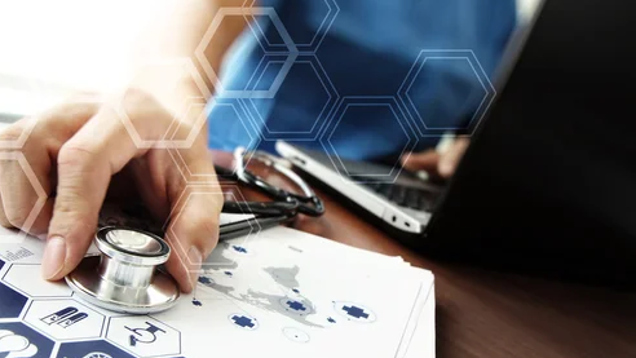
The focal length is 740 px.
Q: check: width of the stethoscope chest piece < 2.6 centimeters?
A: no
